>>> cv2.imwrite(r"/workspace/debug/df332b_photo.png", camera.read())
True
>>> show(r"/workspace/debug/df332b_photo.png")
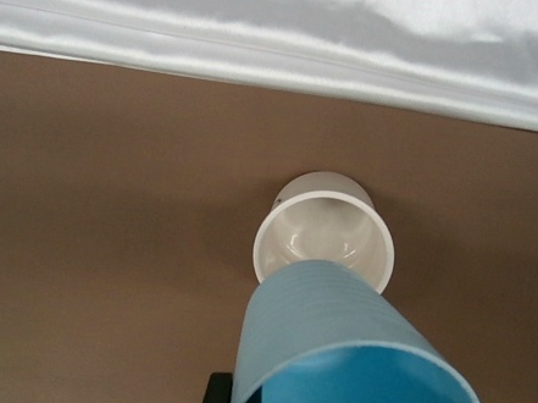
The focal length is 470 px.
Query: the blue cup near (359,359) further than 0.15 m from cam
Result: Yes
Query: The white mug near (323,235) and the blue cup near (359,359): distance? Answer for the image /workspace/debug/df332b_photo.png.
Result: Around 0.198 m.
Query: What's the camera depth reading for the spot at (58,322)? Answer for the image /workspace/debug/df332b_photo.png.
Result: Roughly 0.454 m from the viewpoint.
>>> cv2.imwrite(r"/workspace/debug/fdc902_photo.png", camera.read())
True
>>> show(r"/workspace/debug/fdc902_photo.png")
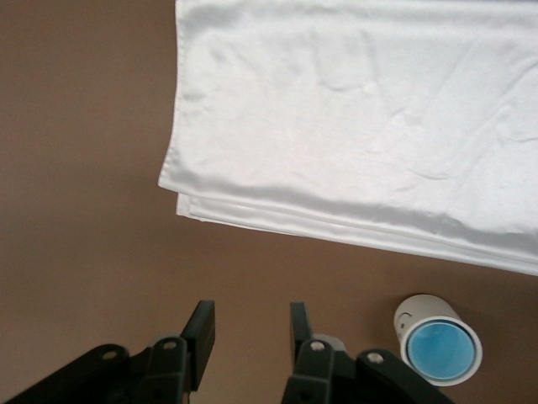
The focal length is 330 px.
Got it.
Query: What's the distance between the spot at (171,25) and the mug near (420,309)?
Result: The distance is about 0.566 m.
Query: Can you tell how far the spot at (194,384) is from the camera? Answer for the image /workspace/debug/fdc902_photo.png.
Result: 0.126 m or so.
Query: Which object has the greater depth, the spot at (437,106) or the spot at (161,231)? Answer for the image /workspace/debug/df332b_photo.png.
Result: It's the spot at (161,231).
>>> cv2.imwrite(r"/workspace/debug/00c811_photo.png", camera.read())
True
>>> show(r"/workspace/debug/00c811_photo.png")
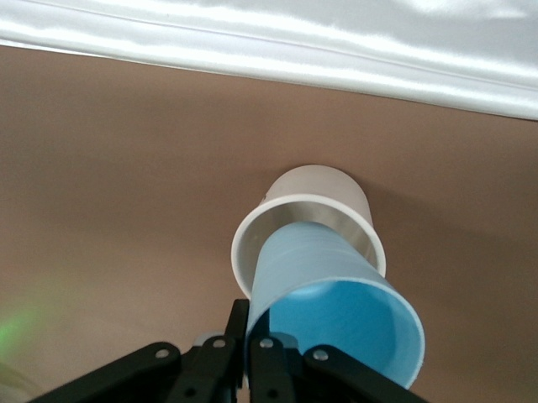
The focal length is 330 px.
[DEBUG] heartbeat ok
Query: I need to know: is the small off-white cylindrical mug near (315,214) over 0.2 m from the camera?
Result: Yes
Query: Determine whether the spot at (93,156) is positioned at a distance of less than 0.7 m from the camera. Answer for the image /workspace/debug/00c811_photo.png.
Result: Yes
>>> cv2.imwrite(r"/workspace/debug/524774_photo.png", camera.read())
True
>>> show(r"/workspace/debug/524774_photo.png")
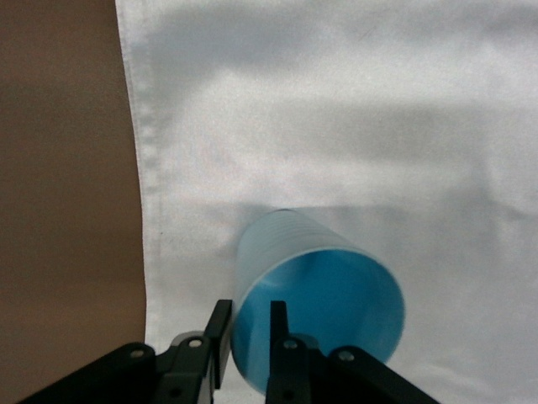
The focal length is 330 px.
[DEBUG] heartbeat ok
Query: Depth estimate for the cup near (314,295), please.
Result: I'd say 0.199 m.
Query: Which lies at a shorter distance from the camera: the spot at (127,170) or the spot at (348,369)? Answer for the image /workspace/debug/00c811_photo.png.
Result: The spot at (348,369), by the look of it.
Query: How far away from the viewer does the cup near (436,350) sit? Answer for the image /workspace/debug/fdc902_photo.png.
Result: That's 0.423 m.
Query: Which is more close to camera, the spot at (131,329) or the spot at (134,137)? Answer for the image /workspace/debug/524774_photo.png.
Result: The spot at (134,137) is nearer the lens.
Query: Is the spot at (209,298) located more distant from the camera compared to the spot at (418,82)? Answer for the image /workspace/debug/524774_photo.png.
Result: Yes
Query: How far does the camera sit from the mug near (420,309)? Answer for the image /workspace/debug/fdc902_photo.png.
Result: Around 0.441 m.
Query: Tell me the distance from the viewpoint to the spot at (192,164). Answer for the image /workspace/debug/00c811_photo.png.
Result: 0.280 m, roughly.
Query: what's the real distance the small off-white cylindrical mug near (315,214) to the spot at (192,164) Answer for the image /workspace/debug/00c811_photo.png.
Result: Just about 0.114 m.
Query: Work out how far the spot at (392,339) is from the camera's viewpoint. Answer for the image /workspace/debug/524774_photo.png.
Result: The depth is 0.152 m.
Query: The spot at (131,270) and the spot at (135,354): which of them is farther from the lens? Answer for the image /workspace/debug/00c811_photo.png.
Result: The spot at (131,270) lies farther out.
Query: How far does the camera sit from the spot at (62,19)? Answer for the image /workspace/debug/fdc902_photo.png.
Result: Close to 0.554 m.
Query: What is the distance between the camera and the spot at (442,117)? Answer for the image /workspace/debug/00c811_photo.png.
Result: 0.225 m, roughly.
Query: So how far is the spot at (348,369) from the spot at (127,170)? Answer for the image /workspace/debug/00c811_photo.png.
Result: Around 0.262 m, point to point.
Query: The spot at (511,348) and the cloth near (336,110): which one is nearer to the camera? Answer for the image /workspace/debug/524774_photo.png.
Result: It's the cloth near (336,110).
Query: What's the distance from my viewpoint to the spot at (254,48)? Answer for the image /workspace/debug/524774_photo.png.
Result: The spot at (254,48) sits about 0.174 m away.
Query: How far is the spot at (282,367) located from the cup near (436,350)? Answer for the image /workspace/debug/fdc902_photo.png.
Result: It's about 0.251 m.
